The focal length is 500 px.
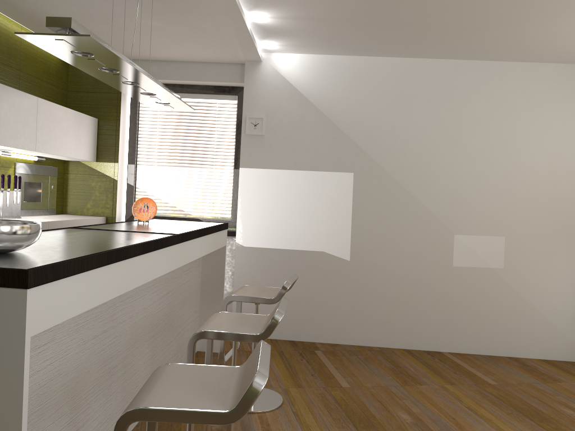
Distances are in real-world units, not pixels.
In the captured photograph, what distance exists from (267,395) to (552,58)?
3783 mm

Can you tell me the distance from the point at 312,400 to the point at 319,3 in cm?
276

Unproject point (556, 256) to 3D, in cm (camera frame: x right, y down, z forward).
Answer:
(250, 38, 463)

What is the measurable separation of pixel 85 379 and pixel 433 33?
348cm

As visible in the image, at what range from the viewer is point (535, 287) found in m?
4.65

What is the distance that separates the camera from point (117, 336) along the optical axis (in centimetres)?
255

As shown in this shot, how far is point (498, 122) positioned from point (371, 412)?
2916 millimetres

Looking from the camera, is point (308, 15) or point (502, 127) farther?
point (502, 127)

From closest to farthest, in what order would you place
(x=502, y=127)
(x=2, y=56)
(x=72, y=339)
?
1. (x=72, y=339)
2. (x=2, y=56)
3. (x=502, y=127)

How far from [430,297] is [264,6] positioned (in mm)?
2974

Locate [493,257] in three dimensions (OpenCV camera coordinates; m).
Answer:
(1.94, 0.40, 4.67)

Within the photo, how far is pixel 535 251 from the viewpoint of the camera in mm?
4643

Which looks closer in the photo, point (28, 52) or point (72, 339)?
point (72, 339)

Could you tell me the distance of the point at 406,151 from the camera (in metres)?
4.70

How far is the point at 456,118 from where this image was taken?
183 inches

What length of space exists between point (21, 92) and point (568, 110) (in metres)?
4.65

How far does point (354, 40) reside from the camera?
425 cm

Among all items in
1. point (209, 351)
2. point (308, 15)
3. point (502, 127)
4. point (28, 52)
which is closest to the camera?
point (209, 351)

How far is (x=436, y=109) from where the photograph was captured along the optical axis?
466cm

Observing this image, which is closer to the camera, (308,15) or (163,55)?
(308,15)

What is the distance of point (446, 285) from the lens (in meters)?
4.71

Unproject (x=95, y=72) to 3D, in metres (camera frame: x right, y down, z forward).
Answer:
(-1.02, -0.76, 2.65)

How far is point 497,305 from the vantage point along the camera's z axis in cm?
468
